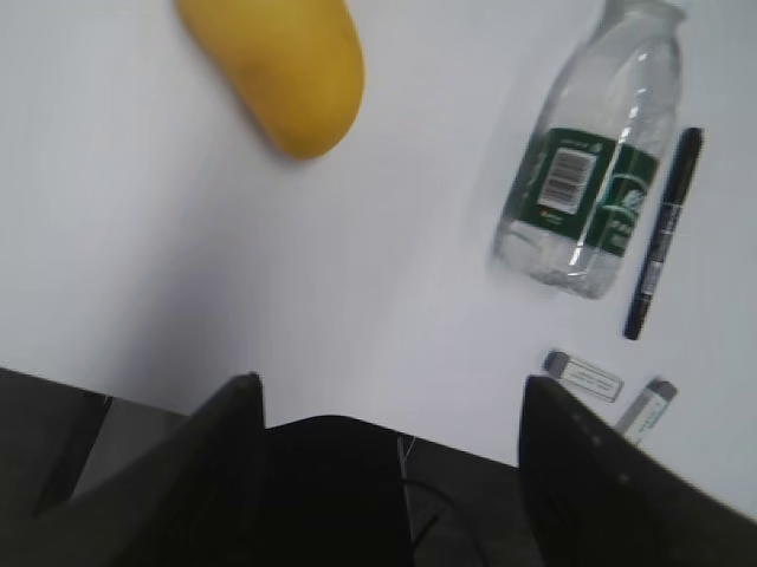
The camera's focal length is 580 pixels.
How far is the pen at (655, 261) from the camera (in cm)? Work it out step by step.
Real span ≈ 13.6 cm
Opposite edges: (632, 340), (695, 128)
Span in pixels = sqrt((695 - 632)^2 + (340 - 128)^2) = 221 px
Depth = focal length * real span / span in pixels = 580 * 13.6 / 221 = 35.7 cm
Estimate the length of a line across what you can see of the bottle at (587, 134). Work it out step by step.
Real span ≈ 7.0 cm
Opposite edges: (539, 116), (658, 163)
Span in pixels = sqrt((658 - 539)^2 + (163 - 116)^2) = 128 px
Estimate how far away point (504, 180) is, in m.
0.330
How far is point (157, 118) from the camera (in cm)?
26.6
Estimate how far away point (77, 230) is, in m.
0.265
